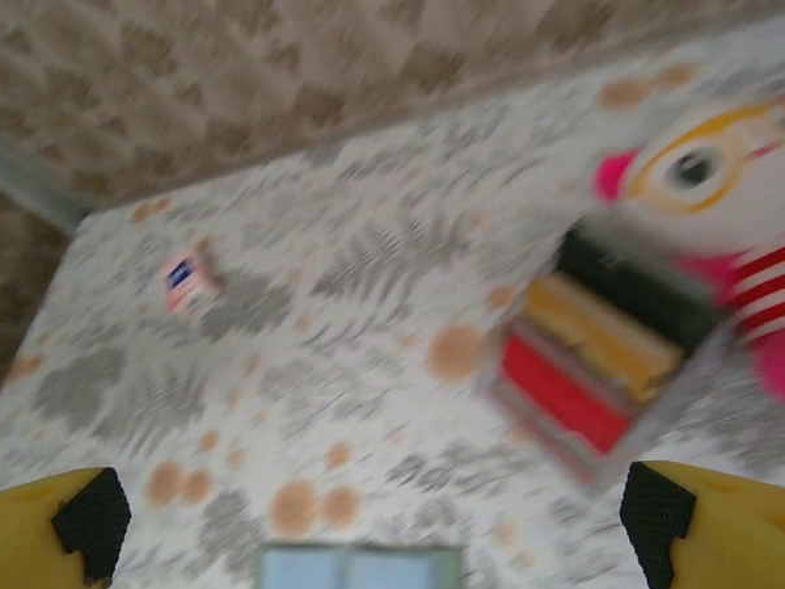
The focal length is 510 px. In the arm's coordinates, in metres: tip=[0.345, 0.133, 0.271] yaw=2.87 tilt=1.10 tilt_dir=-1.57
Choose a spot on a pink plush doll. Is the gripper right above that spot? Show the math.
Pink plush doll: at (701, 188)
Going straight down, the gripper lands at: (592, 582)
Offset right in the picture ≈ 0.116 m
Offset up in the picture ≈ 0.182 m
Picture right, in the arm's axes = (cos(yaw), sin(yaw)) = (cos(2.87), sin(2.87)) = (-0.963, 0.268)
Picture up, in the arm's axes = (-sin(yaw), cos(yaw)) = (-0.268, -0.963)
Move = offset right × picture right + offset up × picture up = 0.116 × (-0.963, 0.268) + 0.182 × (-0.268, -0.963) = (-0.160, -0.144) m
New position = tip + move = (0.345, 0.133) + (-0.160, -0.144) = (0.185, -0.011) m
Distance to move = √((-0.160)² + (-0.144)²) = 0.215 m
Lined up (within 0.02 m)? 0.215 ≥ 0.02, so no
